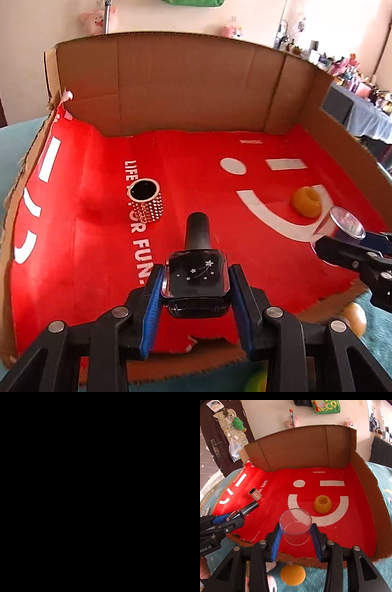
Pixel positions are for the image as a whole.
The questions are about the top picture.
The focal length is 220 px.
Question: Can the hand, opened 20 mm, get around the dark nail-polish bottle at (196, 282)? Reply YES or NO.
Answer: NO

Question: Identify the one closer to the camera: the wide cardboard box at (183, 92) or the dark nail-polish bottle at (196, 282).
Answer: the dark nail-polish bottle

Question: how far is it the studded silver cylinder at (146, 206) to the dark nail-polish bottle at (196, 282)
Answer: about 83 mm

